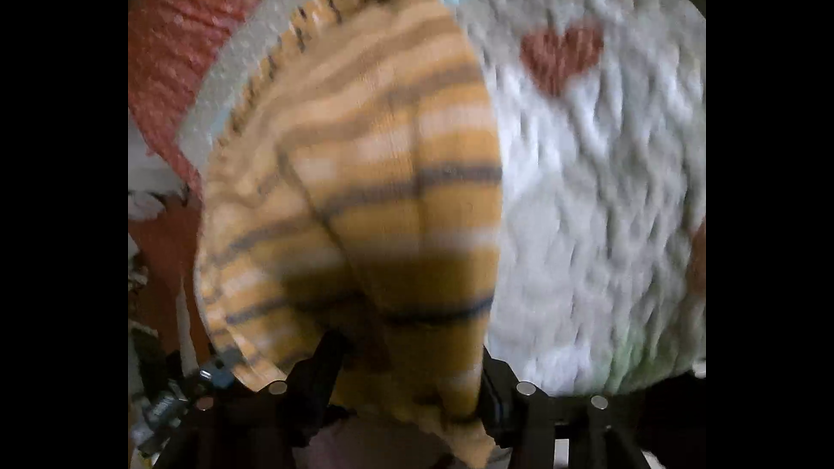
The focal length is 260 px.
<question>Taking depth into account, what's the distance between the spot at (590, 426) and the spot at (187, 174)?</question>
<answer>86.1 cm</answer>
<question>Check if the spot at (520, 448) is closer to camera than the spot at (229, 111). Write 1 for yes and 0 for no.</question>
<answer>1</answer>
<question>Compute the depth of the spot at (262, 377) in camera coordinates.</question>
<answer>13.3 cm</answer>
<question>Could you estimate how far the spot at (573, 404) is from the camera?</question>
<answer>6.1 cm</answer>
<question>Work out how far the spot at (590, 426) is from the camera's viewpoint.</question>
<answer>4.8 cm</answer>
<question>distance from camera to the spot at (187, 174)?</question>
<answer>51.5 cm</answer>
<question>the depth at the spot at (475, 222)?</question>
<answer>7.2 cm</answer>
